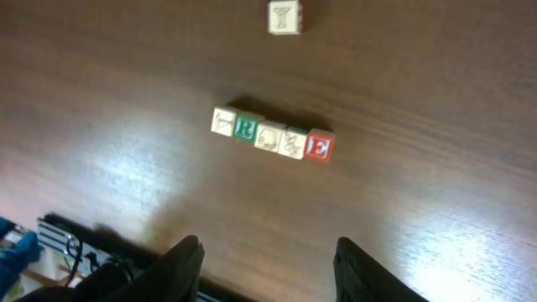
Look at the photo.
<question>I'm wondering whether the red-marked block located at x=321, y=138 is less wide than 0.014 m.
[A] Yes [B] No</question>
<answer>[B]</answer>
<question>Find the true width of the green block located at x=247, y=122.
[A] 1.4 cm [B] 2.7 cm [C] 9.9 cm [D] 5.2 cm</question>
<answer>[B]</answer>
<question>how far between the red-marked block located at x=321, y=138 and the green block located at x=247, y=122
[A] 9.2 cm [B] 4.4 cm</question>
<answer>[A]</answer>
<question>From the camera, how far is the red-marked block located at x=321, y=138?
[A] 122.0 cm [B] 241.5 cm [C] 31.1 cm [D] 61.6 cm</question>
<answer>[C]</answer>
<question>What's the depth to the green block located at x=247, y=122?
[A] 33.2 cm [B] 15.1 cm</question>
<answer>[A]</answer>
